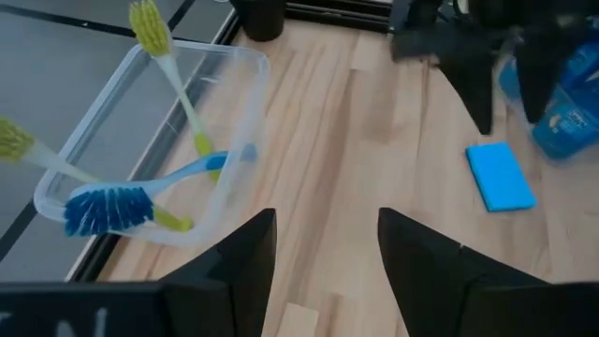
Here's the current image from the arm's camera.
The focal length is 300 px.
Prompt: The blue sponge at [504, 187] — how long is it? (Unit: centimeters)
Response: 10.4 centimeters

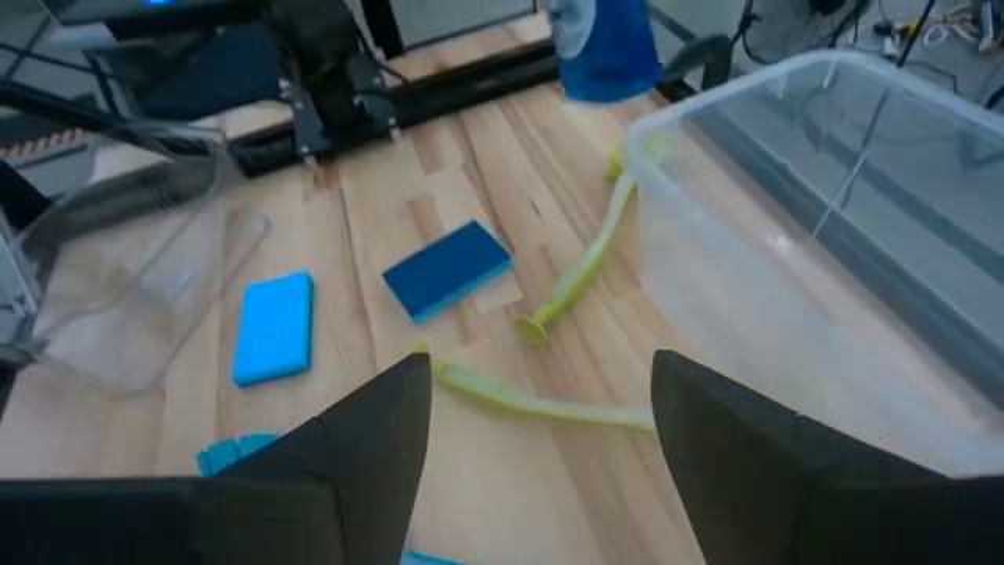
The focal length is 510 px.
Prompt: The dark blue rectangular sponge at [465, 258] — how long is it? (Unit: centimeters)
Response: 10.3 centimeters

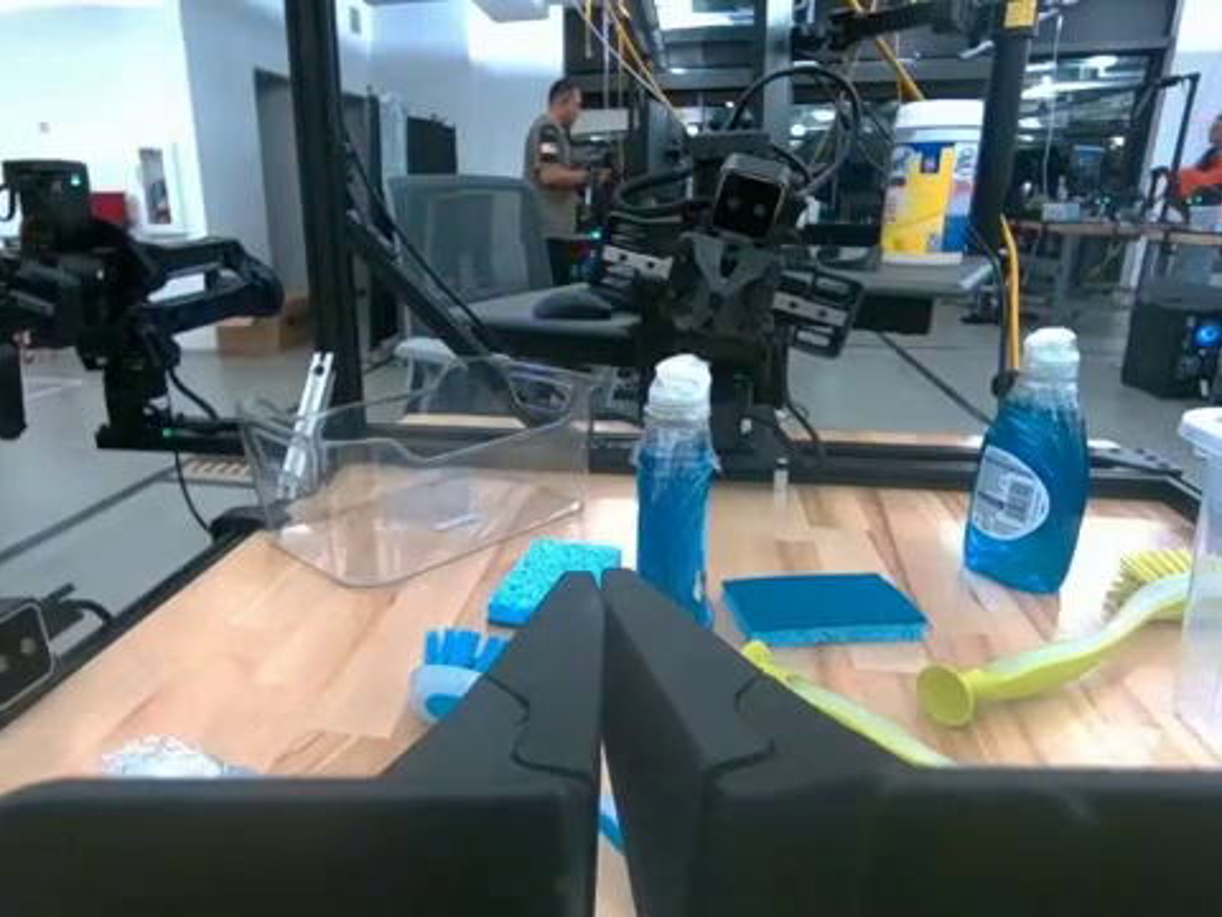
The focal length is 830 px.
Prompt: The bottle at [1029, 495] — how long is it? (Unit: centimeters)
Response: 16.7 centimeters

